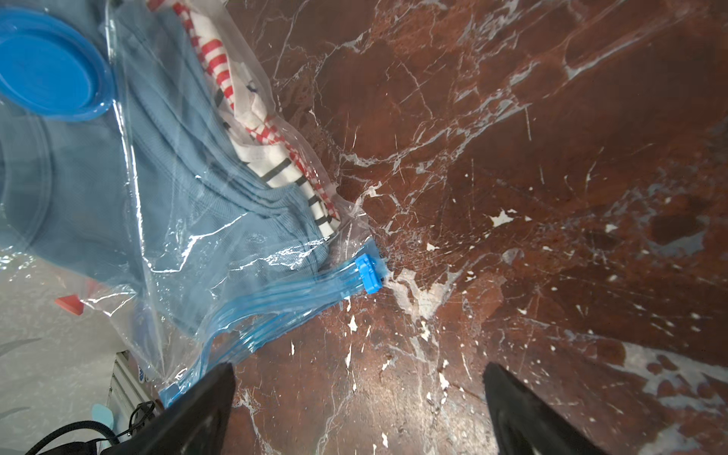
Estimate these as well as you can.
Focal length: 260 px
Behind the point at (x=504, y=437), at a greater camera distance, sits the point at (x=566, y=305), by 2.4 in.
Looking through the camera, the zip slider @ (x=369, y=273) is about 8.5 in away.
Measured in 3D, the distance from the zip slider @ (x=369, y=273) to the point at (x=467, y=329) is 3.2 in.
The distance from the camera to the point at (x=520, y=98) is 6.8 in.
